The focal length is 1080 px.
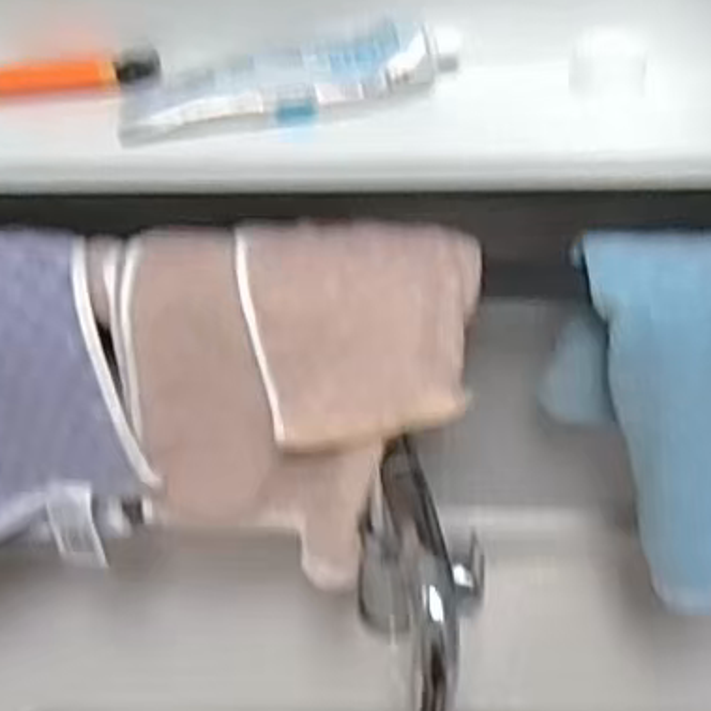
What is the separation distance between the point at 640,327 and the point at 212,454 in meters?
0.231

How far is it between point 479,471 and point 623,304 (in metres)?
0.299

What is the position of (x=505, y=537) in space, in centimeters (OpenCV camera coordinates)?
(10.8, 13.1, 78.6)

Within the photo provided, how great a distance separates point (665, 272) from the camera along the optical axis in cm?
50.3

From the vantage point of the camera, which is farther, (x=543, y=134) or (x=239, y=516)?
(x=239, y=516)

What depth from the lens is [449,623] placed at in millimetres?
509

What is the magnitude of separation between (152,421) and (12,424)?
74 millimetres

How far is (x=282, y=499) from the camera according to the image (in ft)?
1.978

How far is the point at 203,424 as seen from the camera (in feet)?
1.860

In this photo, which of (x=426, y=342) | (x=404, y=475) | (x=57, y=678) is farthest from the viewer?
(x=57, y=678)

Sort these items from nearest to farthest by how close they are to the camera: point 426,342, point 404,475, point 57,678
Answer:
point 426,342 → point 404,475 → point 57,678

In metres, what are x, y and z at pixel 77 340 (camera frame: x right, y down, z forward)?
(-0.136, -0.007, 0.531)

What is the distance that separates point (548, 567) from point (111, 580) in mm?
320

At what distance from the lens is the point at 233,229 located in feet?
1.745

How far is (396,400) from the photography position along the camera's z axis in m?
0.501

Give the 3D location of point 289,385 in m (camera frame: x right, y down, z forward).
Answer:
(-0.032, 0.014, 0.522)

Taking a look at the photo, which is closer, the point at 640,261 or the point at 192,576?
the point at 640,261

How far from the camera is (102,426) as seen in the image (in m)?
0.551

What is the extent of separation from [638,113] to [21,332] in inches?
12.46

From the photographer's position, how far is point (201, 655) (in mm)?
796

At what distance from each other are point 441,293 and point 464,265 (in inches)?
0.81

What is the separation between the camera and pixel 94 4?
591 millimetres

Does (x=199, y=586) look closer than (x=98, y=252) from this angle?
No
